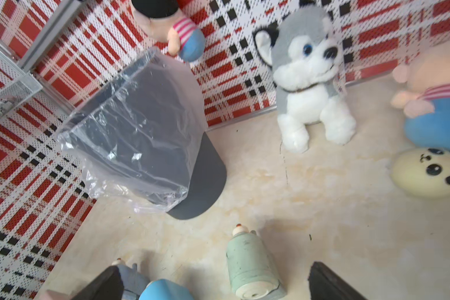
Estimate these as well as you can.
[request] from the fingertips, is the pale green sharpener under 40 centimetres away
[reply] Yes
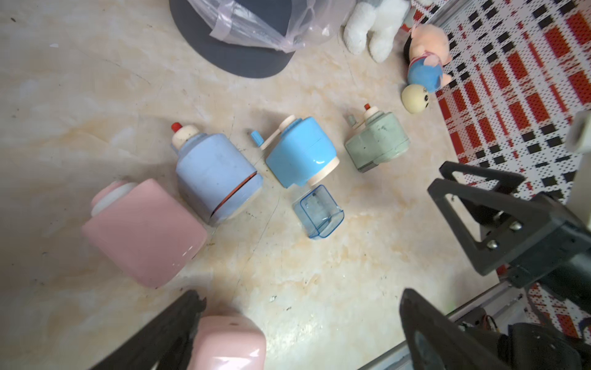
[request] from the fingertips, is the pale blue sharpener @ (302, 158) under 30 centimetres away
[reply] Yes
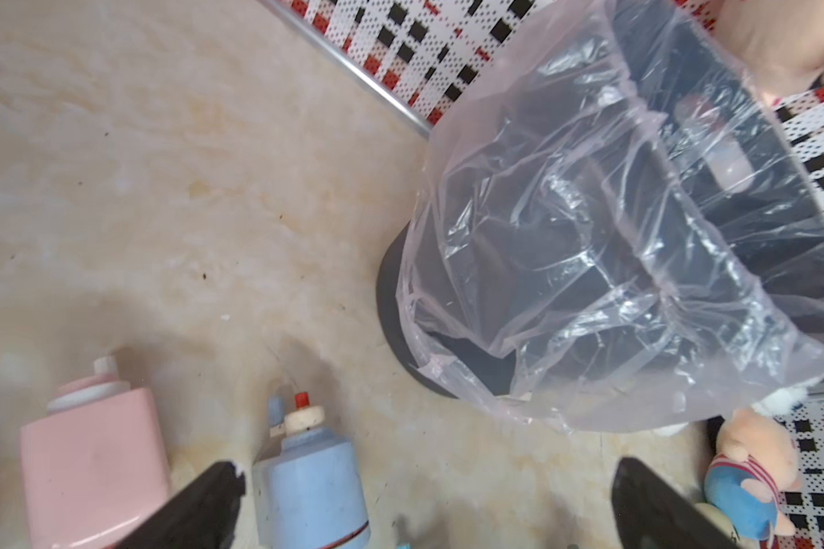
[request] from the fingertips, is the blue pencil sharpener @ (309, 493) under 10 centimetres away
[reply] No
